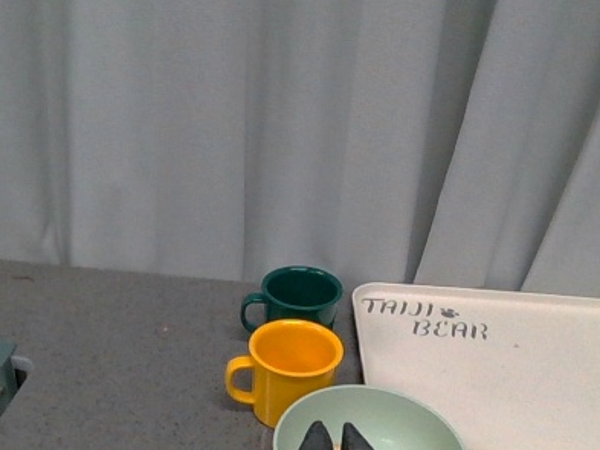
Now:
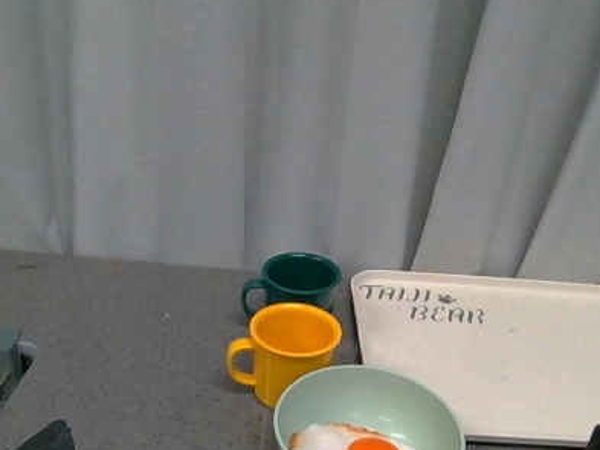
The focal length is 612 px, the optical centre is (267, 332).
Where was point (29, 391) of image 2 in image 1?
[23, 408]
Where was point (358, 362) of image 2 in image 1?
[359, 379]
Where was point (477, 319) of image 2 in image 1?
[480, 334]
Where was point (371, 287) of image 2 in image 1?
[373, 300]
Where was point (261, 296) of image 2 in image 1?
[261, 311]
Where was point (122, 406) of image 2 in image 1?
[118, 425]
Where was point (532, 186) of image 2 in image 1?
[537, 199]
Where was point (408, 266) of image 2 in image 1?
[410, 278]
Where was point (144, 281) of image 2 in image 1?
[142, 293]
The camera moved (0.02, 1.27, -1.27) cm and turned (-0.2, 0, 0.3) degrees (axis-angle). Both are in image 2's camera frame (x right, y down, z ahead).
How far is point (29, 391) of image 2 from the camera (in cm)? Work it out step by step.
In image 1: (23, 408)
Lens distortion: small
Corrected for the turn = (23, 408) rotated by (0.2, 0, -0.3) degrees = (24, 407)
Parallax in y = 407 - 391 = 16 px
Pixels from centre = 407 - 332 = 75 px
Depth = (focal length * move down - pixels from centre * move ahead) / parallax = (612 * 1.27 - 75 * (-1.27)) / 16 = (777.24 - (-95.25)) / 16 = 872.49 / 16 = 54.5 cm
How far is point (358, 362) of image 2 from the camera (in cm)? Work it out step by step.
In image 1: (359, 379)
Lens distortion: small
Corrected for the turn = (359, 379) rotated by (0.2, 0, -0.3) degrees = (359, 376)
Parallax in y = 376 - 362 = 14 px
Pixels from centre = 376 - 332 = 44 px
Depth = (focal length * move down - pixels from centre * move ahead) / parallax = (612 * 1.27 - 44 * (-1.27)) / 14 = (777.24 - (-55.88)) / 14 = 833.12 / 14 = 59.5 cm
